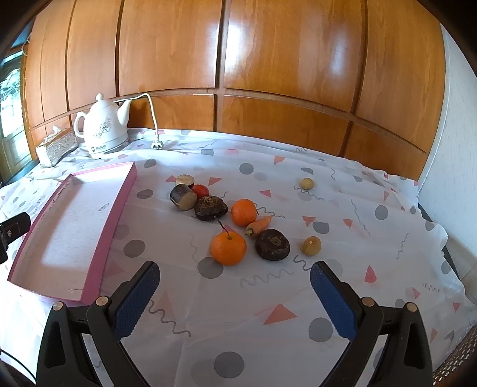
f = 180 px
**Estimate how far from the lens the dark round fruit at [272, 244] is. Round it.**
0.21 m.

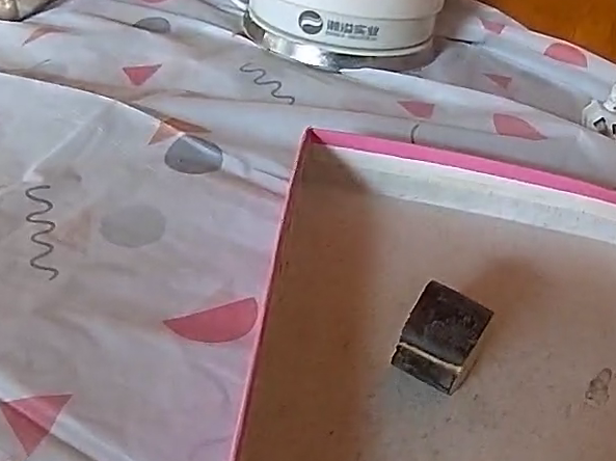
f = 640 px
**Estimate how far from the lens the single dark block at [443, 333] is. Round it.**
0.21 m.

